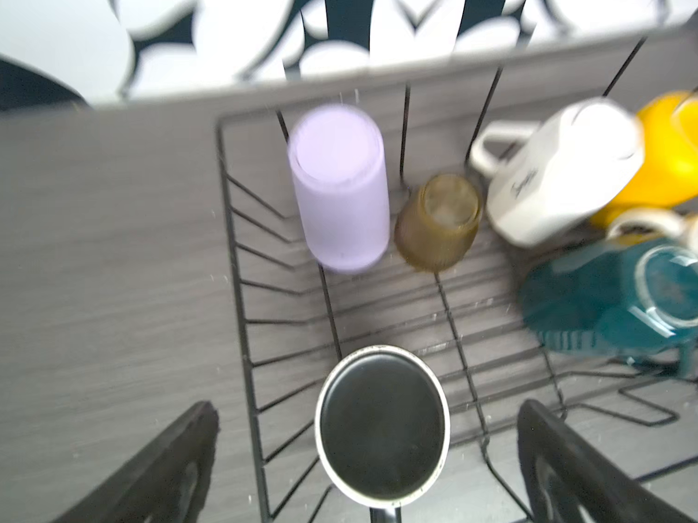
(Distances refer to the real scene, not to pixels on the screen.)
**Question:** what is distance between pixel (145, 157) and pixel (465, 428)
**Answer:** 0.44 metres

**Question:** Can you tell if pixel (120, 411) is closer to the camera than pixel (199, 57)? Answer yes or no.
**Answer:** Yes

**Question:** Pixel (465, 428) and pixel (145, 157): which of them is farther from the lens?
**Answer:** Pixel (145, 157)

**Question:** Along the optical axis, what's the offset from pixel (337, 110) to pixel (565, 321)?
**Answer:** 0.03 metres

**Question:** Say the depth of pixel (54, 309).
**Answer:** 0.33 metres

